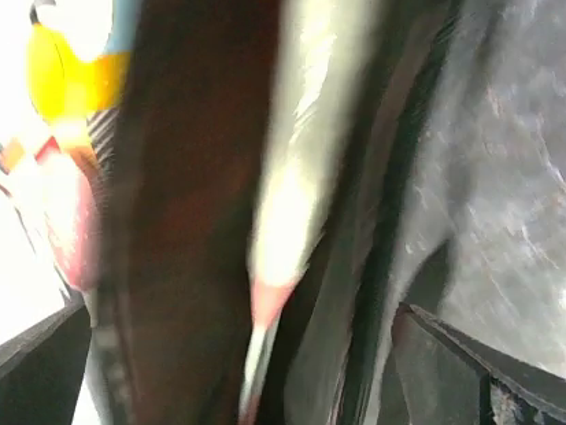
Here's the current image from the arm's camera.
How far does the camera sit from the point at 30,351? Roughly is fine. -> ~0.10 metres
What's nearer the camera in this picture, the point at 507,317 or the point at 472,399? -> the point at 472,399
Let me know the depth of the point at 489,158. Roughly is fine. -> ~0.32 metres
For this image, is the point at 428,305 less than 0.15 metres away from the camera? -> no
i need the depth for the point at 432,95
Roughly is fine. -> ~0.34 metres
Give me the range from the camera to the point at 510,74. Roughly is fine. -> ~0.31 metres
